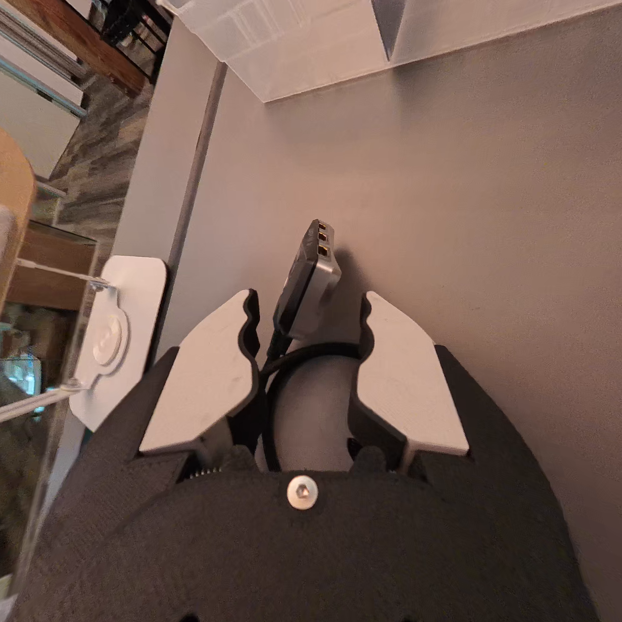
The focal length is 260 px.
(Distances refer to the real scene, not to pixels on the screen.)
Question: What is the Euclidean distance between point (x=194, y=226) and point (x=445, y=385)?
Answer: 30.3 cm.

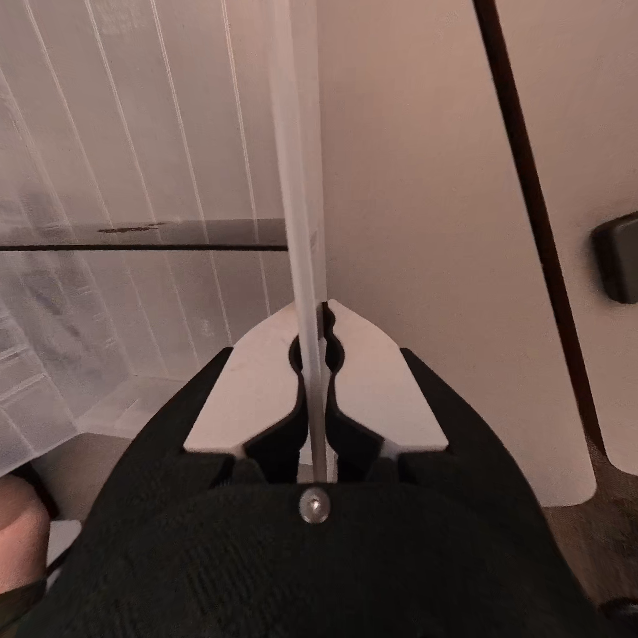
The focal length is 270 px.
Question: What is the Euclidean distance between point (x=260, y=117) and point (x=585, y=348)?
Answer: 28.9 cm.

